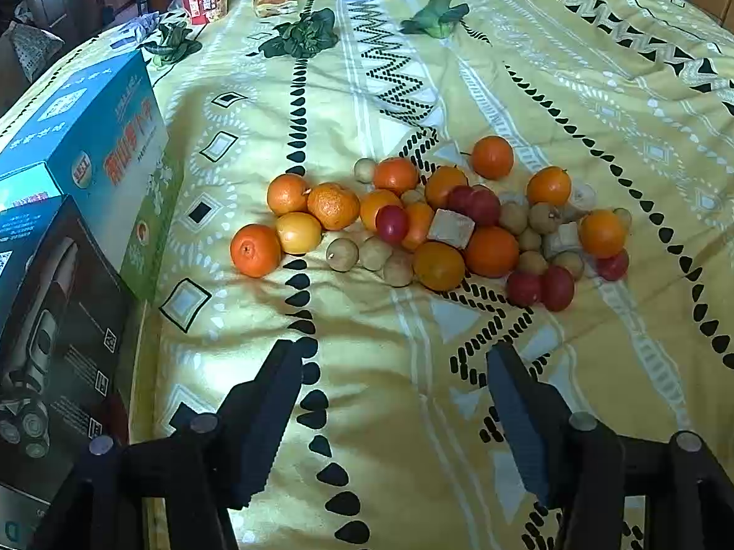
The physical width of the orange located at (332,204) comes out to 1.6 inches.
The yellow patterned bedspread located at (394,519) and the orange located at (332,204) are 9.0 inches apart.
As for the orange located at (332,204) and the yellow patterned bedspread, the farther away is the orange.
